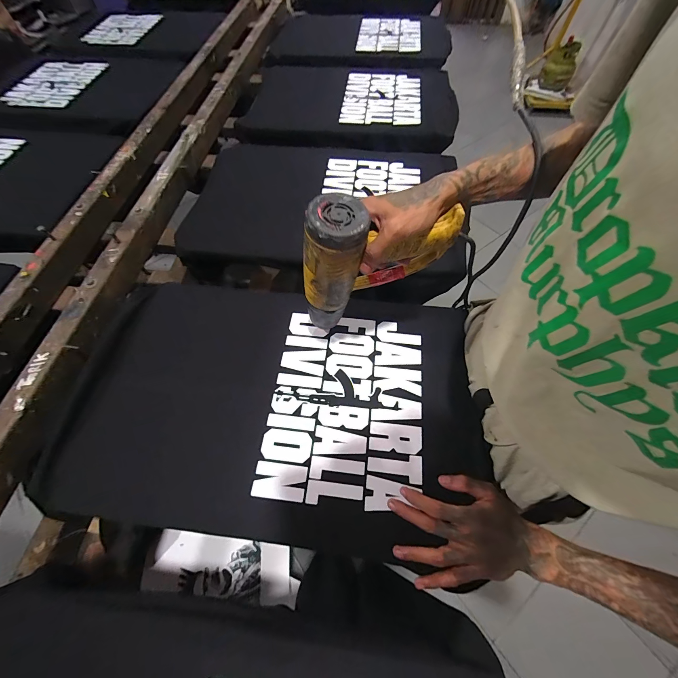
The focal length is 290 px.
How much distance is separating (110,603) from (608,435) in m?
0.577

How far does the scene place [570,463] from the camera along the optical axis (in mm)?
294

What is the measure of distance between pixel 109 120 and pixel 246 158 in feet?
1.868

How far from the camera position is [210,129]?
0.759 metres

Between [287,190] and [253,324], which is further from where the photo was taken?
[287,190]

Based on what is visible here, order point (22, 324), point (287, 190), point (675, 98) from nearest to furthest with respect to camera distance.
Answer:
point (675, 98) → point (22, 324) → point (287, 190)

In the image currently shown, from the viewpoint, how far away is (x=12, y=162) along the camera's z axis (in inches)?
29.96

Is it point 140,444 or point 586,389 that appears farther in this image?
point 140,444

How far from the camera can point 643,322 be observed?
0.186 metres

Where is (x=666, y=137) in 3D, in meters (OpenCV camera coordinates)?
(0.188, -0.116, 0.169)

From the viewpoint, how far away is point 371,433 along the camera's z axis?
0.449 metres

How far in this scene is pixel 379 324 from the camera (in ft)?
1.756

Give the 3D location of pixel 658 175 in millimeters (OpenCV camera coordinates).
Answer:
(186, -95, 171)

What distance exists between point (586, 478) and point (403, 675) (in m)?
0.297

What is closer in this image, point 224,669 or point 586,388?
point 586,388

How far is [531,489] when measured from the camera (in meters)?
0.375

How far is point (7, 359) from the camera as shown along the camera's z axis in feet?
1.635

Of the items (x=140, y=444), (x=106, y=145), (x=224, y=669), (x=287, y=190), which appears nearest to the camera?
(x=224, y=669)

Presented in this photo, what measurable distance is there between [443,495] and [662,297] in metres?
0.332

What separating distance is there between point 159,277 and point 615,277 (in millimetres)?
731

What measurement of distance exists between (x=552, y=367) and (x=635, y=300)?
0.301 ft

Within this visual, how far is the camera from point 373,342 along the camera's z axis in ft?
1.700

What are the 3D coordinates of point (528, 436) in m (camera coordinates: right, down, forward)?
(0.203, 0.104, 0.315)
